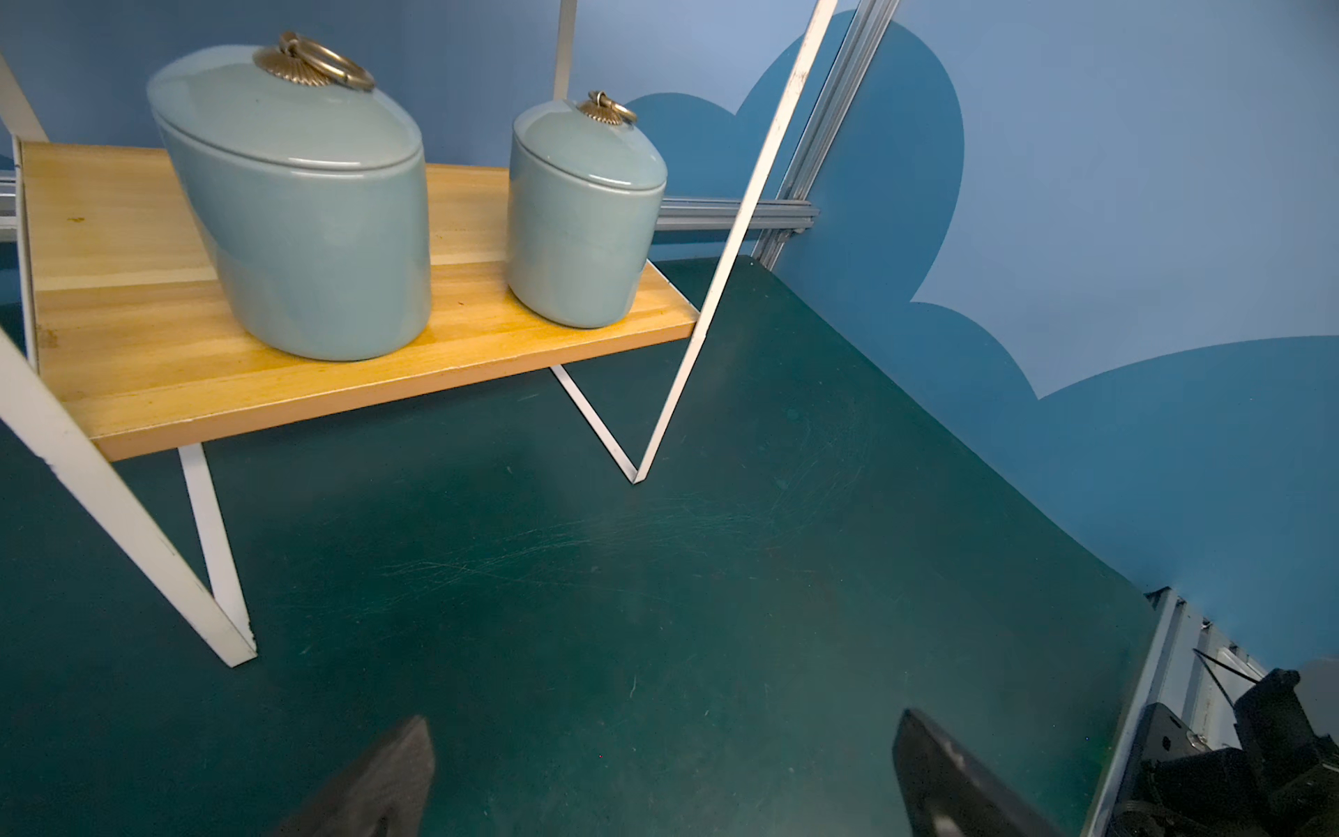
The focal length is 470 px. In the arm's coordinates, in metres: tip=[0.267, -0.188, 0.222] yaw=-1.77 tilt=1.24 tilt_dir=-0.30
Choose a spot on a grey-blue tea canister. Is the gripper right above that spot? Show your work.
Grey-blue tea canister: pixel (295, 149)
Spot straight below the gripper: below the picture
Offset right in the picture ~ -0.124 m
Offset up in the picture ~ 0.132 m
Picture right, in the arm's axes = (cos(yaw), sin(yaw)) = (cos(-1.77), sin(-1.77)) = (-0.198, -0.980)
Picture up, in the arm's axes = (-sin(yaw), cos(yaw)) = (0.980, -0.198)
Move = offset right * picture right + offset up * picture up = -0.124 * (-0.198, -0.980) + 0.132 * (0.980, -0.198) = (0.154, 0.095) m
Target = tip + move = (0.267, -0.188) + (0.154, 0.095) = (0.421, -0.093) m
Length of the move = sqrt(0.154**2 + 0.095**2) = 0.181 m
Lined up (within 0.02 m)? 0.181 >= 0.02, so no
